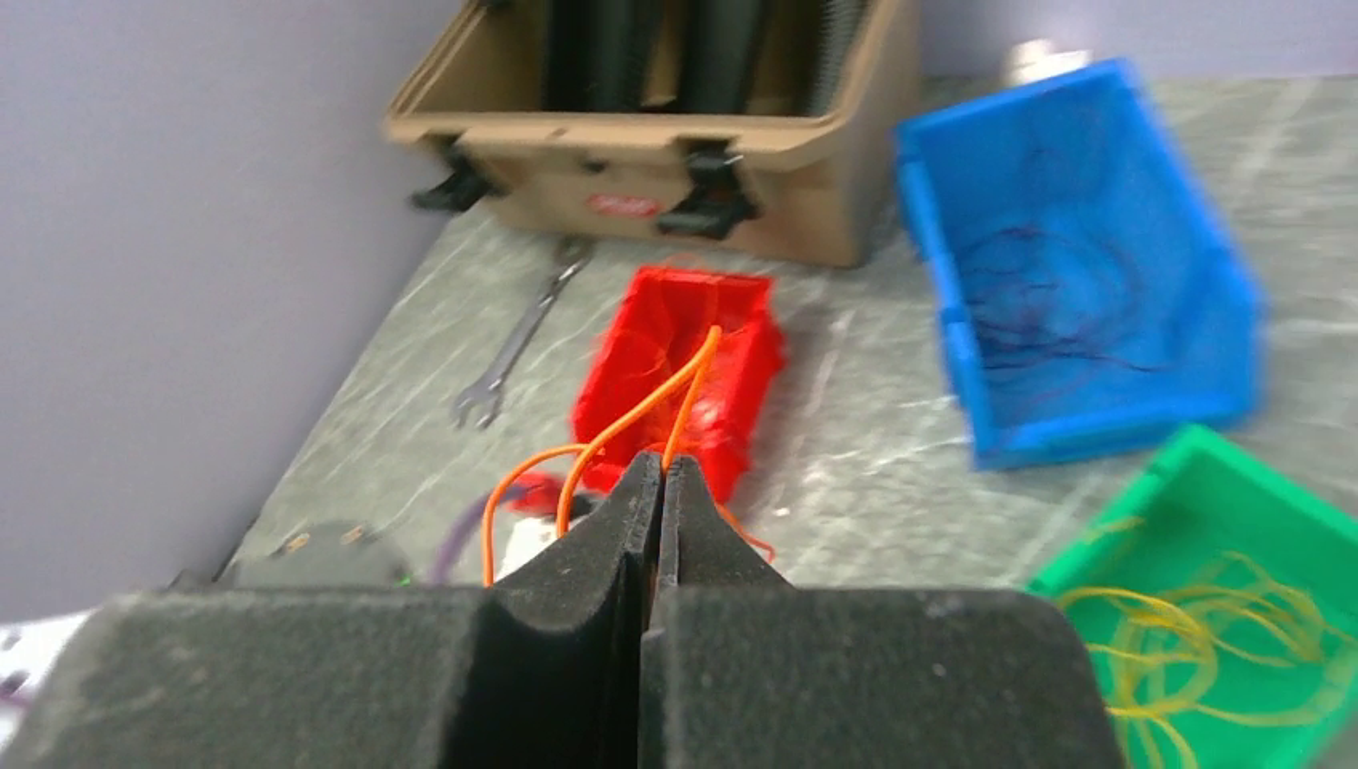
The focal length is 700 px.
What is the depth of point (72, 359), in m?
0.58
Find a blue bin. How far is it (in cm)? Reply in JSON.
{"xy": [1100, 300], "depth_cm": 49.4}
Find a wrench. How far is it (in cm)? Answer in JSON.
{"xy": [482, 393], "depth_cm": 66.5}
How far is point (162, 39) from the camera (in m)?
0.59
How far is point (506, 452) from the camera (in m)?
0.62
